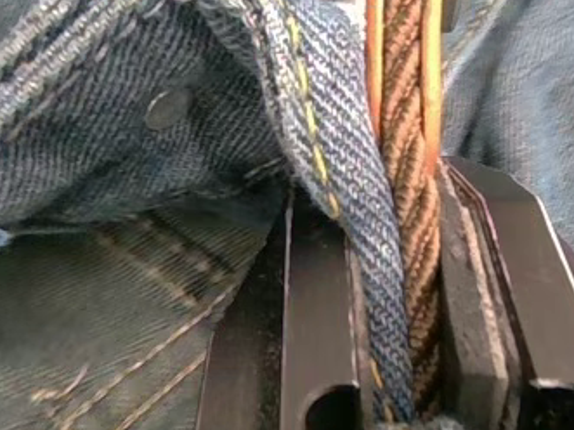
Q: Let me know the depth of the surface at (470,221).
A: 7.2 centimetres
B: 10.0 centimetres
C: 19.8 centimetres
D: 14.1 centimetres
A: A
Q: So which is further, the surface at (94,363) or the surface at (174,106)?
A: the surface at (94,363)
B: the surface at (174,106)
A: A
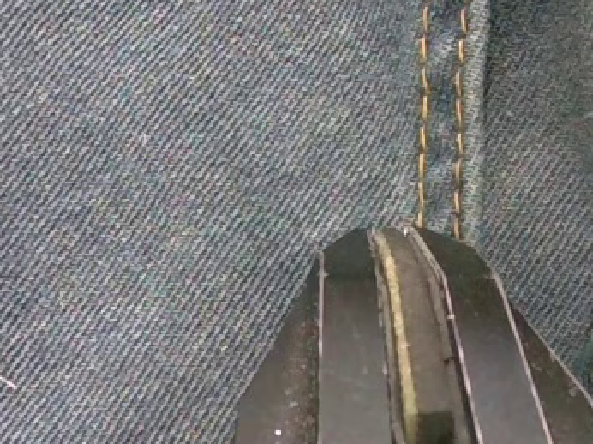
Q: Let me know the depth of the surface at (491,386).
A: 6.0 centimetres
B: 3.6 centimetres
A: A
Q: So which is further, the surface at (384,360) or the surface at (477,136)?
A: the surface at (384,360)
B: the surface at (477,136)
A: B
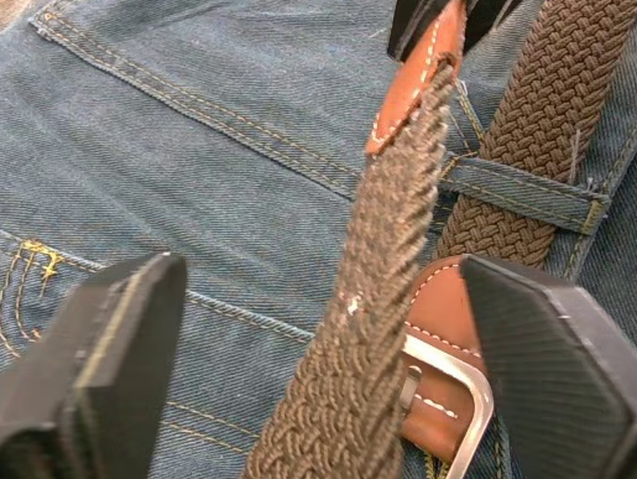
Q: Let me know the depth of the surface at (265,293).
A: 10.0 centimetres
B: 6.3 centimetres
C: 15.9 centimetres
A: C
Q: So which is further, the surface at (176,265) or the surface at (105,213)?
A: the surface at (105,213)
B: the surface at (176,265)
A: A
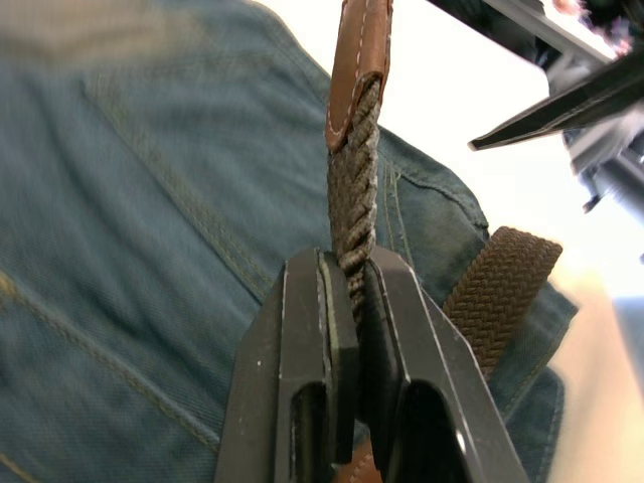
Q: Let me know the depth of the surface at (371,214).
A: 27.8 centimetres
B: 4.1 centimetres
C: 7.7 centimetres
D: 14.7 centimetres
A: C
Q: So which is further, the surface at (138,327) or the surface at (568,447)?
A: the surface at (568,447)
B: the surface at (138,327)
A: A
